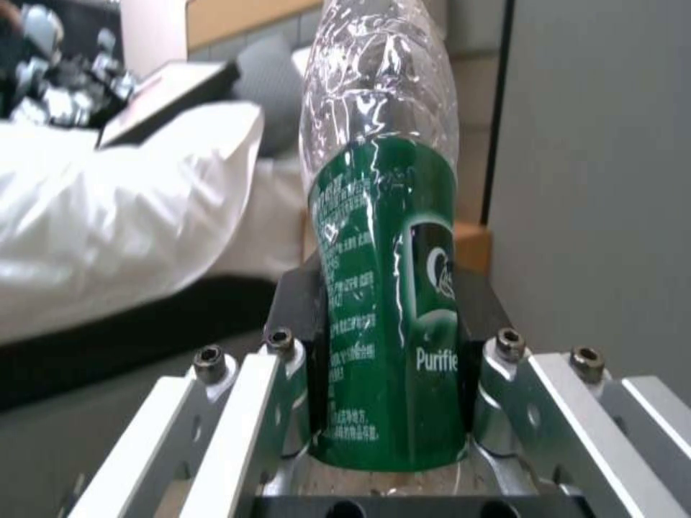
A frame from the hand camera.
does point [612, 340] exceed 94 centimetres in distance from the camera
nope
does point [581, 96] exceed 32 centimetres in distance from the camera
yep
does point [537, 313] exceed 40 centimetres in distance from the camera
yep
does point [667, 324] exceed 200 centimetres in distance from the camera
nope
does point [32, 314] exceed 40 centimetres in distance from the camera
yep
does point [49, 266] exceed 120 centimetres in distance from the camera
nope
